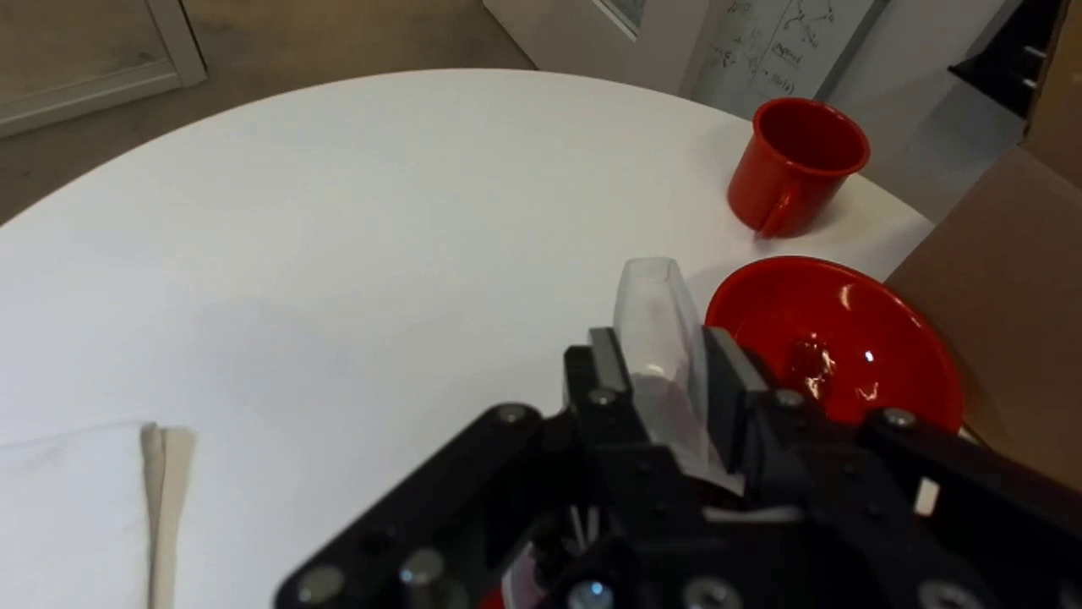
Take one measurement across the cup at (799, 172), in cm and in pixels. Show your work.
True span ≈ 7.8 cm
Edge pixels: (753, 130), (829, 200)
Span in the image = √((829 - 753)² + (200 - 130)²) = 103 px
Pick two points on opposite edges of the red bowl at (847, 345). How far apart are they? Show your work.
True span ≈ 16.0 cm
Edge pixels: (735, 272), (960, 419)
Span in the image = √((960 - 735)² + (419 - 272)²) = 269 px
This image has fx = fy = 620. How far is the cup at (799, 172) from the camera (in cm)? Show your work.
Depth = focal length × true span / span in the image = 620 × 7.8 / 103 = 47.0 cm
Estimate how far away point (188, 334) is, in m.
0.426
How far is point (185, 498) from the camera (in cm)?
36.5
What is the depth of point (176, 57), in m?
1.568
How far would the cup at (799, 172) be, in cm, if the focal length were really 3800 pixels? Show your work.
Depth = focal length × true span / span in the image = 3800 × 7.8 / 103 = 287.8 cm
